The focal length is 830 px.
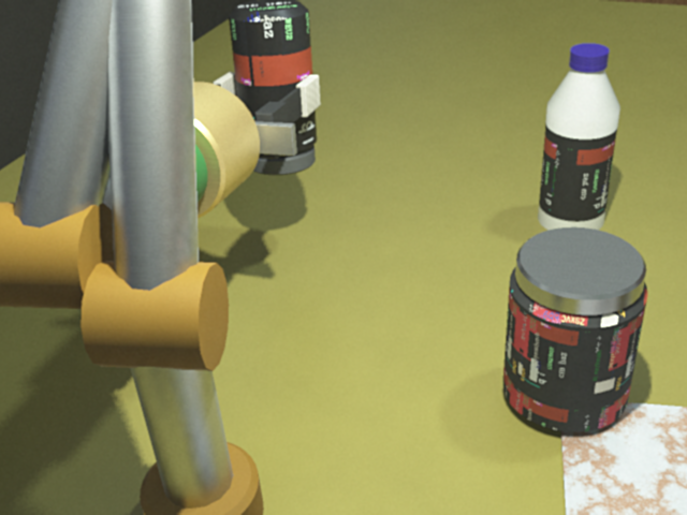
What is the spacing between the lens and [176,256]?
0.399m

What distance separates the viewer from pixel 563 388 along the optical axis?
0.521 meters

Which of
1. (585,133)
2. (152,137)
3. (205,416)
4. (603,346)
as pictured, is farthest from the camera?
(585,133)

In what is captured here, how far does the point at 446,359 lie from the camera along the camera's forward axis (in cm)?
61.7

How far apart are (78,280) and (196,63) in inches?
31.50

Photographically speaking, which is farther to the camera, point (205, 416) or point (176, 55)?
point (205, 416)

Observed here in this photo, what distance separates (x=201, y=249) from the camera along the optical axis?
758mm

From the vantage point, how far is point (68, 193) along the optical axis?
15.64 inches

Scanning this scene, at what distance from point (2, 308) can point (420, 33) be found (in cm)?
72.1

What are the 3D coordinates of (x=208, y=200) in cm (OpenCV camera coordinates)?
(-8.7, -3.7, 53.1)

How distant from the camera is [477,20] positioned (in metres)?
1.208

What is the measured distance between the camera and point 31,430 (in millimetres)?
581

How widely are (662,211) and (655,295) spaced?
130 mm

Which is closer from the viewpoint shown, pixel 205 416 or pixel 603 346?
pixel 205 416

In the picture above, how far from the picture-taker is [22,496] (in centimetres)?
53.3

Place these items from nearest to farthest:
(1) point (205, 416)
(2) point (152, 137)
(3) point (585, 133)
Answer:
(2) point (152, 137), (1) point (205, 416), (3) point (585, 133)

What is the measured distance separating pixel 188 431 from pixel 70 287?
0.336 feet

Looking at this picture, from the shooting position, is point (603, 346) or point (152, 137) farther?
point (603, 346)

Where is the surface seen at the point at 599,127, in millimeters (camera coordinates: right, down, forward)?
(208, -106, 680)

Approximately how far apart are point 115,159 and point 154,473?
20.6cm

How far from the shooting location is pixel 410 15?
1.246 meters

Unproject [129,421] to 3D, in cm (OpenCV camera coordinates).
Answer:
(-15.2, 11.6, 58.3)

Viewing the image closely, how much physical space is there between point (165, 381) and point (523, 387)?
0.243 meters
